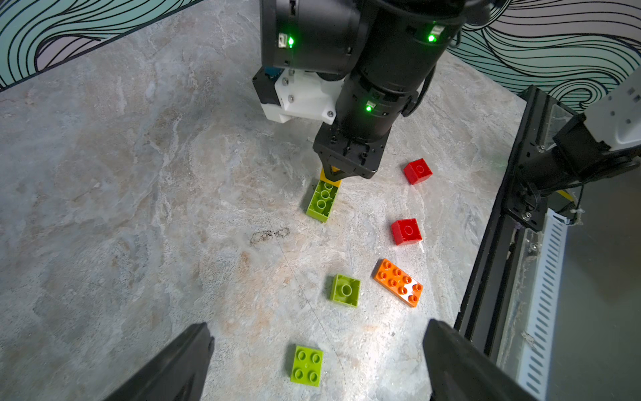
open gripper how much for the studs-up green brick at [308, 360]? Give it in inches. 1.3 in.
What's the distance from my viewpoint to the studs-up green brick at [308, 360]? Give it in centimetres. 25.9 cm.
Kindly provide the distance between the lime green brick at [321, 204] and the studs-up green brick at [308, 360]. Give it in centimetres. 18.4 cm.
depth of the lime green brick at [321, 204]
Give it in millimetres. 332 mm.
